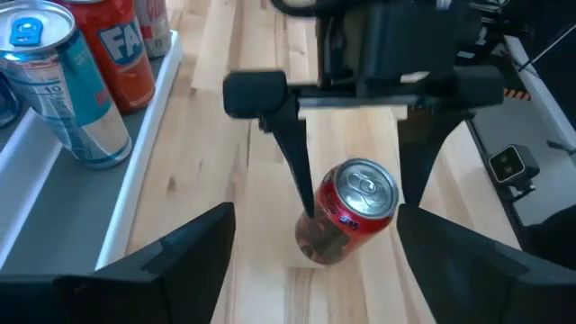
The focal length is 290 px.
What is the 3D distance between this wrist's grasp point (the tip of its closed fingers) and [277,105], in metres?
0.089

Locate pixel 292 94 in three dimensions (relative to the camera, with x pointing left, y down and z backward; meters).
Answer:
(-0.001, -0.044, -0.184)

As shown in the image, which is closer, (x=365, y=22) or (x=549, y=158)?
(x=365, y=22)

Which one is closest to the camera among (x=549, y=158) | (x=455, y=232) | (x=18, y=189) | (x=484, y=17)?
(x=455, y=232)

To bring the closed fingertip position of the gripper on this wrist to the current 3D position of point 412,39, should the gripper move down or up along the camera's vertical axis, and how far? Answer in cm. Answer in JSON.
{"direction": "up", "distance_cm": 7.7}

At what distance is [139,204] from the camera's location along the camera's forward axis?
1.004 ft

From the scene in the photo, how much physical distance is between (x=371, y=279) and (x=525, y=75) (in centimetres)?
289.7

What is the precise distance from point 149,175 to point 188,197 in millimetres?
52

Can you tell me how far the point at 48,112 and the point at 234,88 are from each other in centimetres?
14.5

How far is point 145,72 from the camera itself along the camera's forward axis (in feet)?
0.977

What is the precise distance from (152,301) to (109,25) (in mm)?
258

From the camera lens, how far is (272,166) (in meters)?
0.366

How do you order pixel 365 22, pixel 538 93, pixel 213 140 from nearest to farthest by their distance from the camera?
pixel 365 22, pixel 213 140, pixel 538 93

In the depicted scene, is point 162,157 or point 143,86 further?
point 162,157

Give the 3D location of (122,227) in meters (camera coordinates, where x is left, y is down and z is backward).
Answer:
(0.155, 0.058, -0.268)

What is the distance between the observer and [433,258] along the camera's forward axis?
0.084 meters

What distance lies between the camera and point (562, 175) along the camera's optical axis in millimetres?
1857

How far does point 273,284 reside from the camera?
292 millimetres

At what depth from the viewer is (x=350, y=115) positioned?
0.443 m

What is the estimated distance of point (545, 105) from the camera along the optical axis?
2163 mm

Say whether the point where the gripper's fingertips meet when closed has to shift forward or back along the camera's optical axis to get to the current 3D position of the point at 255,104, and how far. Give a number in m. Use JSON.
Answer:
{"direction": "forward", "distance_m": 0.065}

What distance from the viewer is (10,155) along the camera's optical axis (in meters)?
0.231

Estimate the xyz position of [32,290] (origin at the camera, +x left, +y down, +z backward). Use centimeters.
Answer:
(3.1, 1.5, -3.5)

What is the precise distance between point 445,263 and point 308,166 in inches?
5.00

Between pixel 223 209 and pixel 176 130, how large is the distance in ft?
0.978

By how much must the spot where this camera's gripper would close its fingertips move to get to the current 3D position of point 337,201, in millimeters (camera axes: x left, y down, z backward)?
(-26, 9, -112)

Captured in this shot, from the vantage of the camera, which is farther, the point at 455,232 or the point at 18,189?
the point at 18,189
